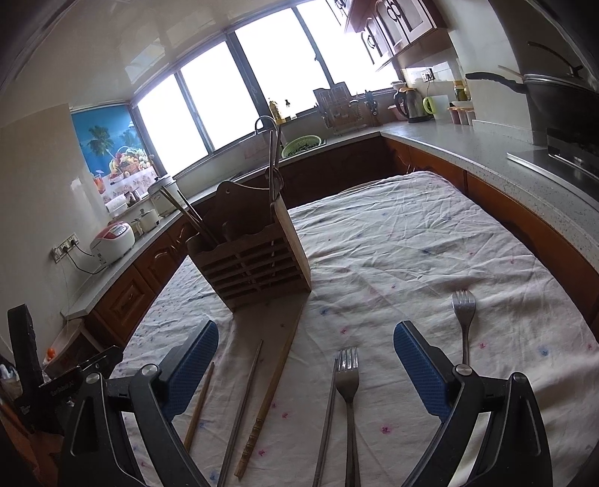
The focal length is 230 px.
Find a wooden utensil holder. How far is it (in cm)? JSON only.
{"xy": [262, 262], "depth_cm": 31.2}
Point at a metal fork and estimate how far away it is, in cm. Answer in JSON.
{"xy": [346, 376], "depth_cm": 19.2}
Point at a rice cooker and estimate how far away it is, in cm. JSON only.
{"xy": [111, 244], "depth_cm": 100.9}
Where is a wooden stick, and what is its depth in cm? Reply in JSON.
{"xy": [190, 435], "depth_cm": 18.6}
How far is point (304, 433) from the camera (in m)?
0.167
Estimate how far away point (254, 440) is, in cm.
16.9
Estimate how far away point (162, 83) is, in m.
1.582
